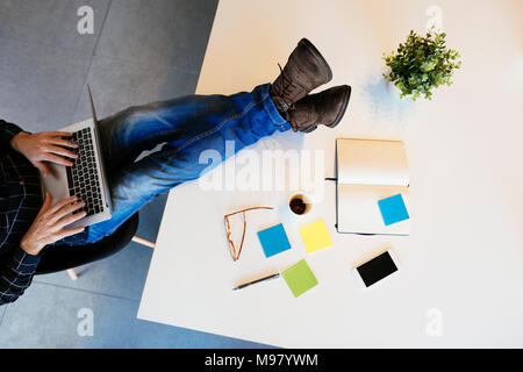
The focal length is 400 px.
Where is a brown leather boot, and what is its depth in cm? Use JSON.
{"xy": [300, 76], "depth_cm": 109.9}
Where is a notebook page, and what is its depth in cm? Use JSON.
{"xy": [372, 162], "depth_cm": 115.8}
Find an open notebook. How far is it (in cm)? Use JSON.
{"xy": [370, 184], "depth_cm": 116.3}
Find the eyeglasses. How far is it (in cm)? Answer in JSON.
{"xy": [243, 234], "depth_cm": 115.6}
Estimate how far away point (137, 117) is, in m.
1.224
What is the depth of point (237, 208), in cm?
116.7
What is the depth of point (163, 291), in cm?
112.9
